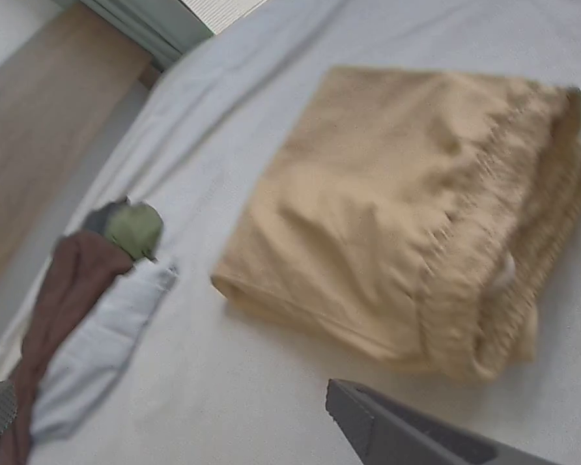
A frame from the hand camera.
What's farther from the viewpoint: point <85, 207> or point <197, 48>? Point <197, 48>
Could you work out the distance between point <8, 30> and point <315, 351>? 135.1 cm
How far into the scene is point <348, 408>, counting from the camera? 9.7 cm
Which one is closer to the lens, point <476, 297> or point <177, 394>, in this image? Point <476, 297>
